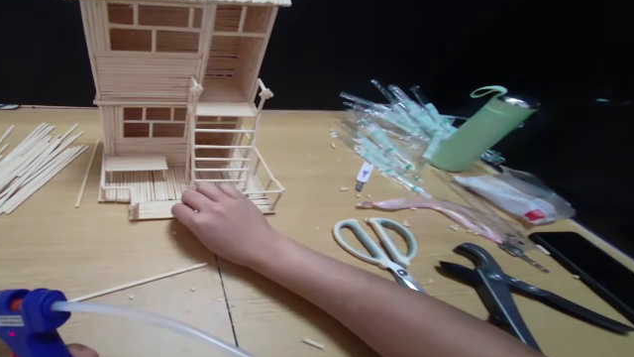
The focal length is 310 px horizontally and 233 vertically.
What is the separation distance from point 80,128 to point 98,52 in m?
0.28

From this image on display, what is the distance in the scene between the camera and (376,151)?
2.171 feet

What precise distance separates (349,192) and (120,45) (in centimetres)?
42.8

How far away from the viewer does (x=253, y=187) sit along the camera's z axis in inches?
18.56

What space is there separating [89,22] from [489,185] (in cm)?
64.3

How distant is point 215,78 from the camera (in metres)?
0.44

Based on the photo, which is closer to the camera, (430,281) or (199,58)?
(199,58)

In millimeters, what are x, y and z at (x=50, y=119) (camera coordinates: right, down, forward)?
(-476, -149, 455)

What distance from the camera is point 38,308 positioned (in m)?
0.14

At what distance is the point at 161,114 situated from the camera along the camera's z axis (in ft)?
1.21

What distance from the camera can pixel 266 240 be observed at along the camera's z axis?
313 mm

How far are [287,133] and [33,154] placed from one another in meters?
0.46

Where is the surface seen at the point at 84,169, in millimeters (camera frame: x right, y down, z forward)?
(-331, -19, 382)

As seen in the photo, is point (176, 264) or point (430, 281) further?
point (430, 281)

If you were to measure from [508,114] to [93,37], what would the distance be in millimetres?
596

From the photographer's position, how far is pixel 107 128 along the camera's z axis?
0.34 meters

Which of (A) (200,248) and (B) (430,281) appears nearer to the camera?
(A) (200,248)

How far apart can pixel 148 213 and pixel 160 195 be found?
1.63 inches

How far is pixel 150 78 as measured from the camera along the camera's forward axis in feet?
1.03

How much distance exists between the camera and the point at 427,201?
585 mm

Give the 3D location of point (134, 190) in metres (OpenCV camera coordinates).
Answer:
(-0.246, 0.022, 0.385)
